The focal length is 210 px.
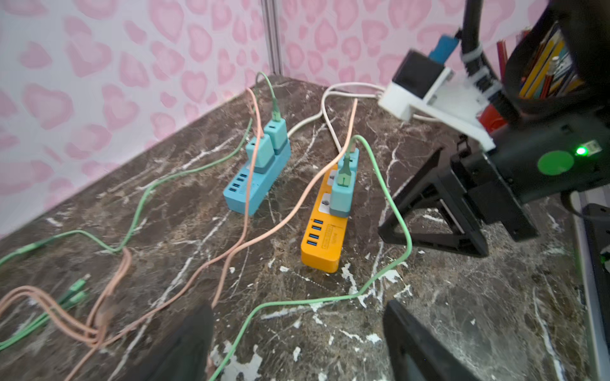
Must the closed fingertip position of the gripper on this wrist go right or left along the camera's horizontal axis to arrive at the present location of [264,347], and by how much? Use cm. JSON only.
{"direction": "left", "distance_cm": 3.5}

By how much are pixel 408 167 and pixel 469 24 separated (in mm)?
265

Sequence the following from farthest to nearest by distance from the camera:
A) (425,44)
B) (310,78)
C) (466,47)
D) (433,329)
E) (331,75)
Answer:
(310,78), (331,75), (425,44), (433,329), (466,47)

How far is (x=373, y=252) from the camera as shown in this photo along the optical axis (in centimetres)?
28.7

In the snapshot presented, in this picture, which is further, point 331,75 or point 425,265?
point 331,75

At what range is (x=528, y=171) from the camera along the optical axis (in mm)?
144

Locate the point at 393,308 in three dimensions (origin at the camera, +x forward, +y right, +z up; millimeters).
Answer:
(89, 40, -46)

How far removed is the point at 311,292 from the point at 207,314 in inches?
7.59

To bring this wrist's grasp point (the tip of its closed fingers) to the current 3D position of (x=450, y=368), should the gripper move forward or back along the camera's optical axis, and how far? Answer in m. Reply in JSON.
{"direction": "back", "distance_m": 0.035}

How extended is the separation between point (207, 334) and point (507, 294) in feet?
1.067

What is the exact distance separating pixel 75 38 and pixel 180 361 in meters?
0.525

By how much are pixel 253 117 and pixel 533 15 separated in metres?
0.566

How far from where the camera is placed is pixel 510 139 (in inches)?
5.94

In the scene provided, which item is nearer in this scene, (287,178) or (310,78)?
(287,178)

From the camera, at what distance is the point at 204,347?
0.084 m

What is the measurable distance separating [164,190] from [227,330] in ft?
0.862

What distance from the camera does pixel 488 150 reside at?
15.7 centimetres

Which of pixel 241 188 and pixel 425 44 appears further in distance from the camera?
pixel 425 44

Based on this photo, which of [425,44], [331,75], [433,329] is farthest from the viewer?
[331,75]

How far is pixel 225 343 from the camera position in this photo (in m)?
0.229

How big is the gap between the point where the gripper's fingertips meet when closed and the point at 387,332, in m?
0.040

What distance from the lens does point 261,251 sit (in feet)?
0.972

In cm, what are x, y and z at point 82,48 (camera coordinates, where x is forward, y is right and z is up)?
(36.5, -36.9, 22.6)

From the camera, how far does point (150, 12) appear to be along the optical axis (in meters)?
0.420

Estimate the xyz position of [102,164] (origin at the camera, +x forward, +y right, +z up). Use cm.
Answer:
(44.2, -40.5, 4.8)

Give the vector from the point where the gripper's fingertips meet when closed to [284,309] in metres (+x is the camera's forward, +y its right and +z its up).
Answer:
(0.152, -0.016, -0.079)

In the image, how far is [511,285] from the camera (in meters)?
0.250
